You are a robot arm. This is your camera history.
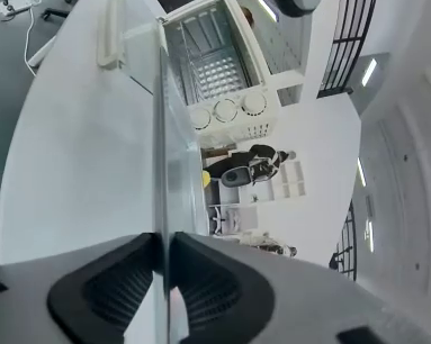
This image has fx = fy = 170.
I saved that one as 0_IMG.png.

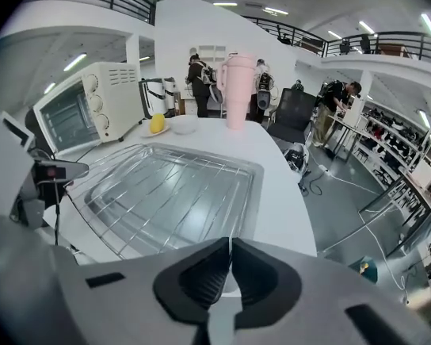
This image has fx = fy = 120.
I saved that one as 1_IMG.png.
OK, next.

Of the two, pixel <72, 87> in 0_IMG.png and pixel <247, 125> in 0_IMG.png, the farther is pixel <247, 125> in 0_IMG.png.
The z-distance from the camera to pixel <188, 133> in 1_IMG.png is 0.401 metres.
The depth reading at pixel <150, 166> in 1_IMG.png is 0.270 metres.
